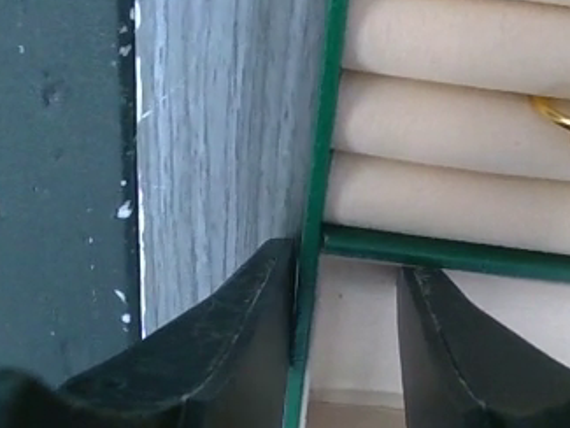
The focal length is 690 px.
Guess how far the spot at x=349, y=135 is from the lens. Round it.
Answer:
~5 in
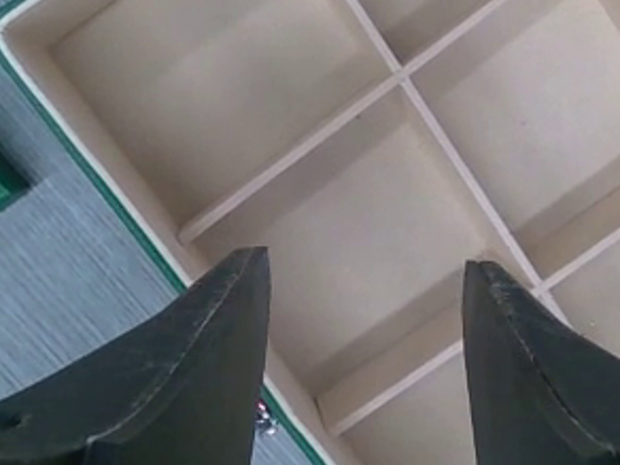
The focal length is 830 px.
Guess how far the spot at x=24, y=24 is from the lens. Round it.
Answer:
~8 in
